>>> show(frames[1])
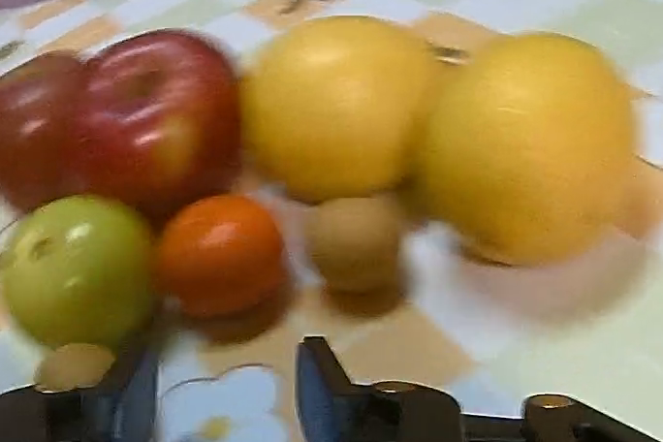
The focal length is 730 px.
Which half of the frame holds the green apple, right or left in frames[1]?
left
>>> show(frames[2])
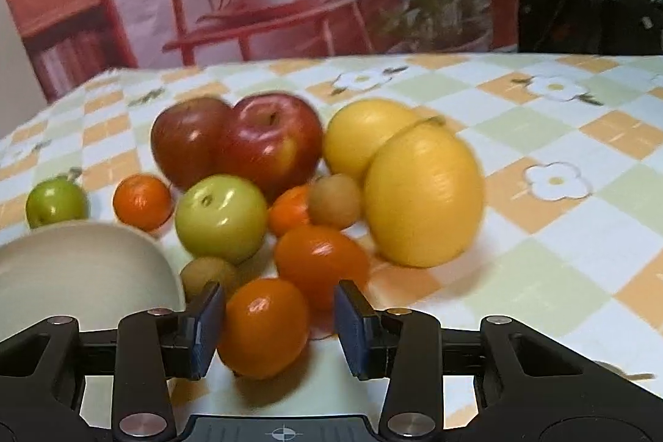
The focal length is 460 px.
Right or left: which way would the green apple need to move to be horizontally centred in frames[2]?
right
